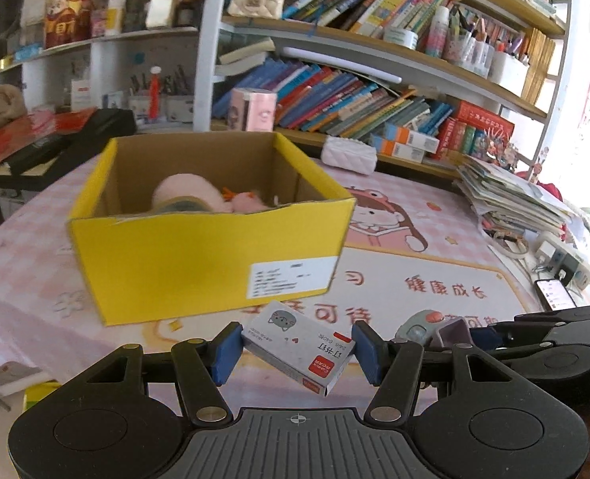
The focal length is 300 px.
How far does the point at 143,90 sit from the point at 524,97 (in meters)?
1.176

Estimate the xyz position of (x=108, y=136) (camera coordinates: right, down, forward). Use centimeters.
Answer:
(-47.5, -27.0, 61.7)

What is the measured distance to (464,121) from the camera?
28.20 inches

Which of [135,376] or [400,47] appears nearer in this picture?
[135,376]

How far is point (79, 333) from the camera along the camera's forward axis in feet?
0.708

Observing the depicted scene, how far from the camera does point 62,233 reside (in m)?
0.326

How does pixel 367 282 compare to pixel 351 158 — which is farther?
pixel 351 158

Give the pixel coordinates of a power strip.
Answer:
(565, 260)

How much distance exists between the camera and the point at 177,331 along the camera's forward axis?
246mm

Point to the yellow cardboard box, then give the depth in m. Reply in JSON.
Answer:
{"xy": [203, 256], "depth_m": 0.225}

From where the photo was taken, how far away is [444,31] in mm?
534

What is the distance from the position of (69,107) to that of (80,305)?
37.11 inches

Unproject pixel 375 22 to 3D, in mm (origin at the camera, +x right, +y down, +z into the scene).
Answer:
(197, -551, 579)

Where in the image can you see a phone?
(555, 293)

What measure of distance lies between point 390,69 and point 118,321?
2.802ft

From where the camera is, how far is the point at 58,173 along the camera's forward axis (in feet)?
1.570

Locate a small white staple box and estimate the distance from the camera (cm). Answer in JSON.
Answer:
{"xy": [298, 345], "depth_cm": 13.2}

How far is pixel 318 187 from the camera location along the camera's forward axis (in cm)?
30.4

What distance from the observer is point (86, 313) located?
0.236 m

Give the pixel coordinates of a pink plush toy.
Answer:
(191, 194)

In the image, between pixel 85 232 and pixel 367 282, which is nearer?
pixel 85 232

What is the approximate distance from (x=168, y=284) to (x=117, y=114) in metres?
0.701
